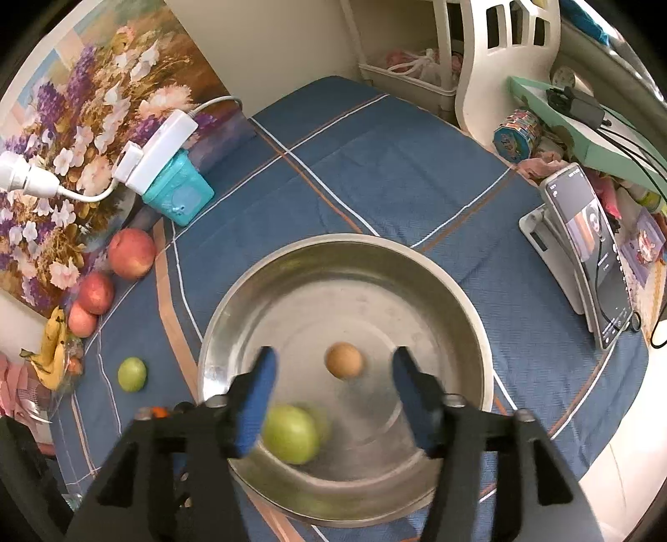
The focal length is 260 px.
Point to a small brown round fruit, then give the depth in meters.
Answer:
(343,360), 0.178 meters

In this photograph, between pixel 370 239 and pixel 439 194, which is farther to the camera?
pixel 439 194

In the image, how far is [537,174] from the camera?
7.83 inches

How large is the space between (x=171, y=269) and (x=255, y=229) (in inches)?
5.24

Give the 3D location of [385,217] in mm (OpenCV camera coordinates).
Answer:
(51, -66, 234)

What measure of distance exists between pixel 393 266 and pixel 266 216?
15.7 cm

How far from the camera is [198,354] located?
23.6cm

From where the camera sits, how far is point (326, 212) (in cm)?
25.3

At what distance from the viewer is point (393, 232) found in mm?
227

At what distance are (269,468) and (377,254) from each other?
203 millimetres

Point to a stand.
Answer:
(554, 258)

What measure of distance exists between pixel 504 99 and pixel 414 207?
26.9 cm

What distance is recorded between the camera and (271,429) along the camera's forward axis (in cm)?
15.9

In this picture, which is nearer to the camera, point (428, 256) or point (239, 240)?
point (428, 256)

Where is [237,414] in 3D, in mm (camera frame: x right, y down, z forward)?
(-30, 40, 69)

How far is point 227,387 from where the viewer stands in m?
0.206

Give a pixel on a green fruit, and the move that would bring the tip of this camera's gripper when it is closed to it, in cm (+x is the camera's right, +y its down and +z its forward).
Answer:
(291, 434), offset (-3.0, 6.7, 2.7)

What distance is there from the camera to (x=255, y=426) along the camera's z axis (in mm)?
76

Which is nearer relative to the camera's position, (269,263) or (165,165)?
(269,263)

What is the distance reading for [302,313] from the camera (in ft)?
0.730

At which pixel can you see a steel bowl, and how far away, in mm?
(417, 267), 180 mm
